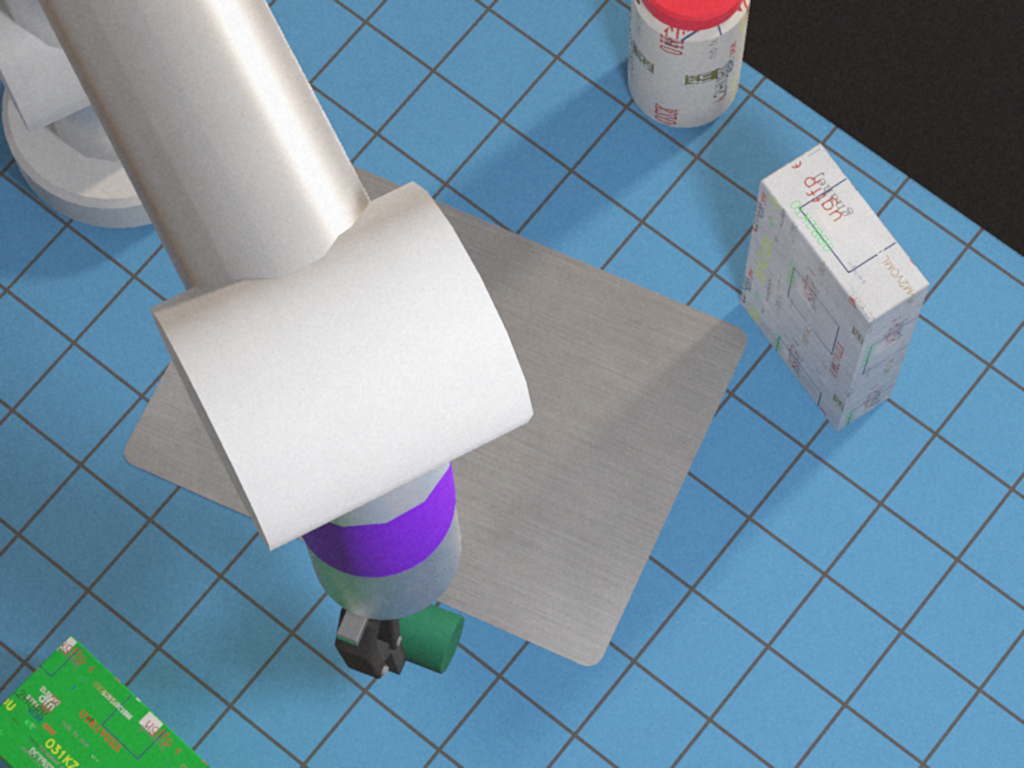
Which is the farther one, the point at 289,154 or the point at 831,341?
the point at 831,341

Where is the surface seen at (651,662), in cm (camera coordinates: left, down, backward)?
(-7.2, 14.5, -139.4)

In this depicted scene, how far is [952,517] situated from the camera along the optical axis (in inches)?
55.79

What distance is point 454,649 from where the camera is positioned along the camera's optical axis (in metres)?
1.266

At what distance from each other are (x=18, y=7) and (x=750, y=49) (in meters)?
0.990

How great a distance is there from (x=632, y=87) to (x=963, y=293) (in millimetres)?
214

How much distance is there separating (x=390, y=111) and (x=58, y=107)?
225mm

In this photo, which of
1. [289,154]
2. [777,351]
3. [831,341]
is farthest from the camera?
[777,351]

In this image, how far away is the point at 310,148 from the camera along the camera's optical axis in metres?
0.945

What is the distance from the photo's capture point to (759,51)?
2.158 meters

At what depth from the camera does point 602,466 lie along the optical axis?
1.430 m

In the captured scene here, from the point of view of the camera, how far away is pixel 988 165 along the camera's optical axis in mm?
2046

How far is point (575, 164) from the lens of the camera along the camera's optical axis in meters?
1.490

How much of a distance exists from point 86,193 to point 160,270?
0.194ft

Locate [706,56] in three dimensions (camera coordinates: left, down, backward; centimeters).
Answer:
(-10.2, -17.2, -140.9)

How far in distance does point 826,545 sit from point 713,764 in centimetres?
13.2

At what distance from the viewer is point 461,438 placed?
0.942 meters

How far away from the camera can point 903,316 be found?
1310mm

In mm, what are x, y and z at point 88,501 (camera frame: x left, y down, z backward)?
(225, 63, -1429)

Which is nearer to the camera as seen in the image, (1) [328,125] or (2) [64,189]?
(1) [328,125]

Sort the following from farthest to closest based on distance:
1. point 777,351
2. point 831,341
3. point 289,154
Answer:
point 777,351 → point 831,341 → point 289,154

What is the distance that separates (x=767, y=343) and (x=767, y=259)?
0.092m
